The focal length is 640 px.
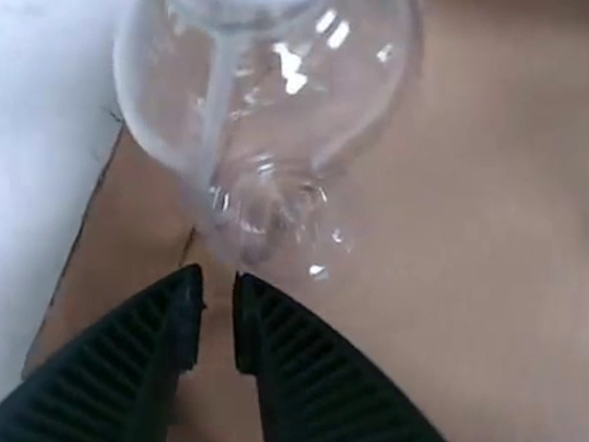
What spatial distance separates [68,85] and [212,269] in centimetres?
7.8

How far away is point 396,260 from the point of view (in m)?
0.16

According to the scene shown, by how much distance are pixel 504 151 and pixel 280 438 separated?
10.4cm

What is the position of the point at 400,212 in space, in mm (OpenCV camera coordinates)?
(27, -2, 165)

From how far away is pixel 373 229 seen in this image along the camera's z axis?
0.16 meters

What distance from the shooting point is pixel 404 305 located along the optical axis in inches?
6.20

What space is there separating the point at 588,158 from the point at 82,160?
13.6 centimetres

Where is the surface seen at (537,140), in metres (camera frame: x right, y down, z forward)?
(0.061, -0.020, 0.167)

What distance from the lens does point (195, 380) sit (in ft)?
0.51

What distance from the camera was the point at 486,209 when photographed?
0.535 ft

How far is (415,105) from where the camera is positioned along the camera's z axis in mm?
174

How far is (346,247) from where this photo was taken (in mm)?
164

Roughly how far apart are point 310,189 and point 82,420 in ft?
0.30

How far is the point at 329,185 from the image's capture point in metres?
0.17

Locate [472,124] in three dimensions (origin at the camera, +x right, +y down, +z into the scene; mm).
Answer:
(46, -25, 170)

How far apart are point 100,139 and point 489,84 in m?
0.11

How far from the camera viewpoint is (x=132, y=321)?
0.12 m

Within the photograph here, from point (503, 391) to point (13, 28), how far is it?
0.18 m
